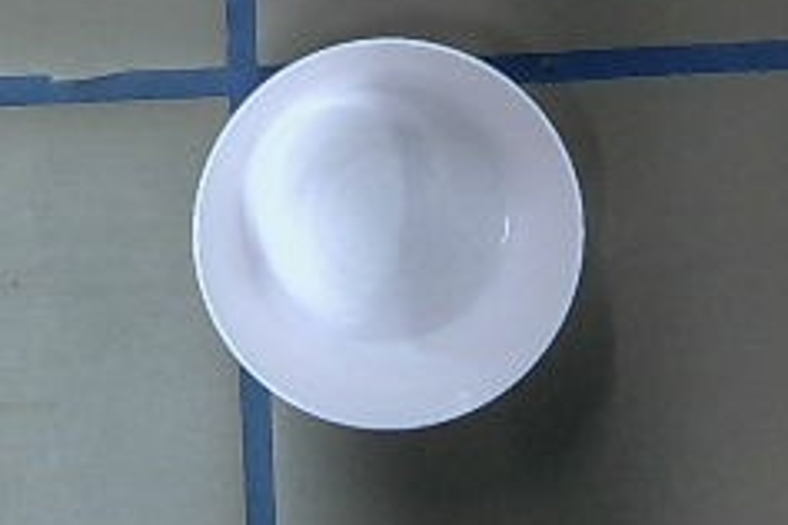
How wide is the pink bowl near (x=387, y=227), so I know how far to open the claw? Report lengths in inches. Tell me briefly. The physical width of the pink bowl near (x=387, y=227) comes out to 4.8in.
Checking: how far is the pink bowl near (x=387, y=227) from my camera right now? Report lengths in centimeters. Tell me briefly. The pink bowl near (x=387, y=227) lies at roughly 51.4cm from the camera.
